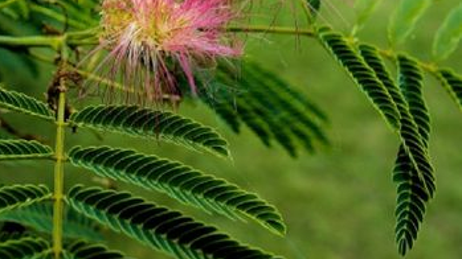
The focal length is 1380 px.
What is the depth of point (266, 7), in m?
0.379
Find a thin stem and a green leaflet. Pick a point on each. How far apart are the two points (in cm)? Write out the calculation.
Thin stem: at (5, 3), depth ≈ 40.3 cm
Green leaflet: at (178, 184), depth ≈ 35.4 cm
Difference in the image plane ≈ 6.7 cm
Depth difference = 40.3 - 35.4 = 4.9 cm
Straight-line distance = √(difference in the image plane² + depth difference²) = √(6.7² + 4.9²) = 8.3 cm
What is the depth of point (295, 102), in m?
0.487
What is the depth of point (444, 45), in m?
0.446
